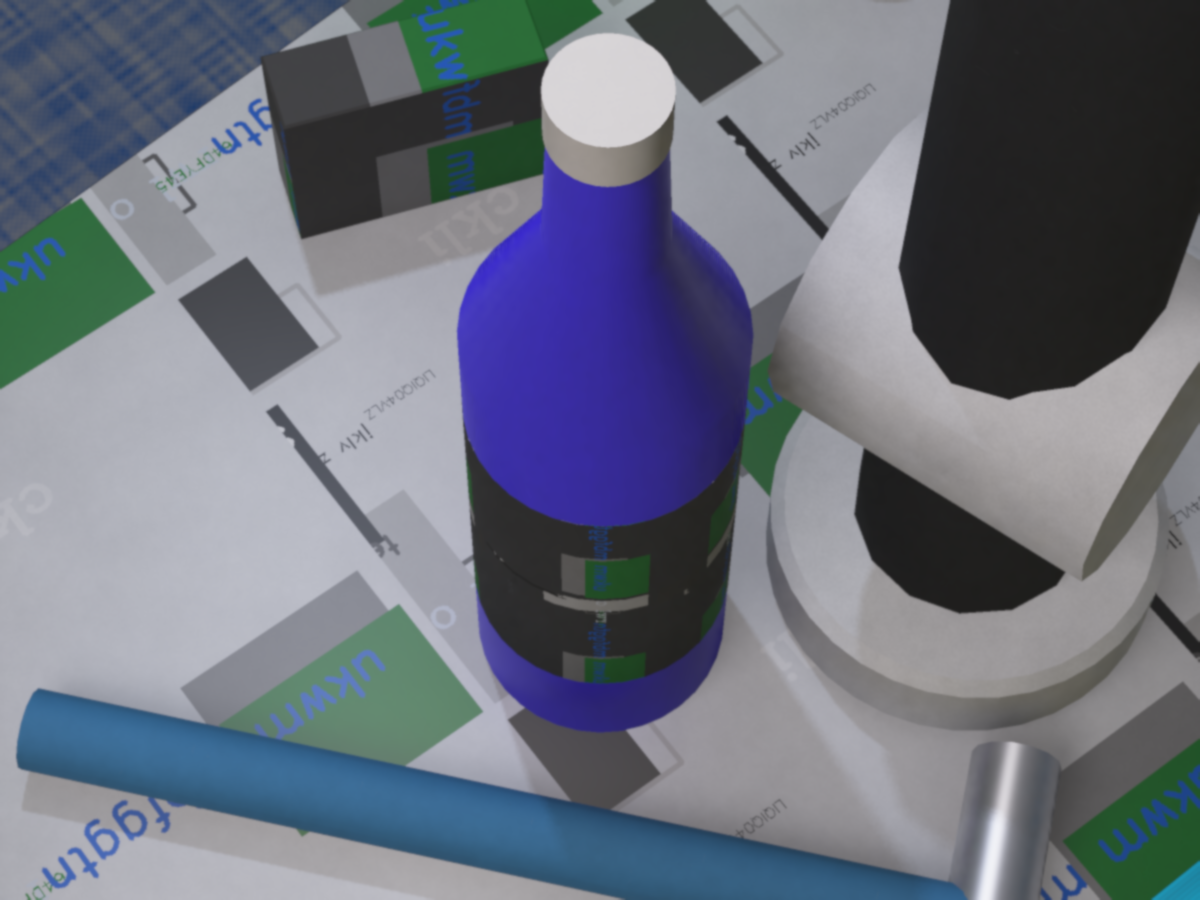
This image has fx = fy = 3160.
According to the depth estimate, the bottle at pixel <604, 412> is 781 millimeters from the camera.
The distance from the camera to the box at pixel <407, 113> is 986 millimeters.
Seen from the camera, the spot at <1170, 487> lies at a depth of 997 millimeters.
